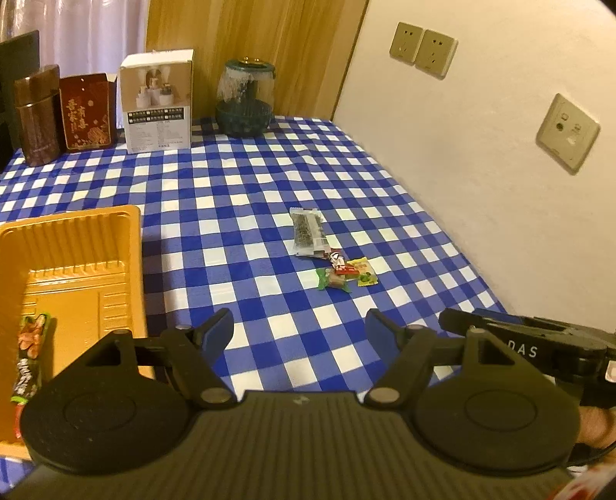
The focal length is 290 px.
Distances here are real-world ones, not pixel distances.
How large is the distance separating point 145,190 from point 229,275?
0.22 meters

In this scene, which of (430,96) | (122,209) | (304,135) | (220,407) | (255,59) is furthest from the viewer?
(304,135)

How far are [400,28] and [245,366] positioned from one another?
0.69 meters

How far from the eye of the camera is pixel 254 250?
0.37 meters

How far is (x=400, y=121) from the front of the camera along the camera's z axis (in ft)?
1.81

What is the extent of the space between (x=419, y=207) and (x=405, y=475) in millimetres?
553

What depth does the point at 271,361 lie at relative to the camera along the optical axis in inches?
10.67

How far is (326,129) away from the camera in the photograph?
711 mm

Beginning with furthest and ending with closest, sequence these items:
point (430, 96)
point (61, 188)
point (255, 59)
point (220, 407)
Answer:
point (255, 59) > point (430, 96) > point (61, 188) > point (220, 407)

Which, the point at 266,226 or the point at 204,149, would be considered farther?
the point at 204,149

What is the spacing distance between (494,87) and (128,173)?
0.64 metres

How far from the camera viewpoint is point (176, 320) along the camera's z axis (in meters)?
0.28

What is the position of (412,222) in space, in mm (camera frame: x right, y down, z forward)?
(207, -38, 494)

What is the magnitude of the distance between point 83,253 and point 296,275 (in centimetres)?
27.7

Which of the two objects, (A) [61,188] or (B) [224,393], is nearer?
(B) [224,393]

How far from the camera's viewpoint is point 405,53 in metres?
0.48

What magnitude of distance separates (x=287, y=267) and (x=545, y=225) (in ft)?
1.28

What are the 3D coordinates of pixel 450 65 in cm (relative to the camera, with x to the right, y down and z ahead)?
(27.9, -32.9, 39.9)

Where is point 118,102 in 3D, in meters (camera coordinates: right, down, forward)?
(-0.377, -0.295, 0.458)

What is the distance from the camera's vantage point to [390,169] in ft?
2.01

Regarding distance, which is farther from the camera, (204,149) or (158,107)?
(204,149)

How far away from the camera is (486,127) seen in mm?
373

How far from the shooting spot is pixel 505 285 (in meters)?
0.39
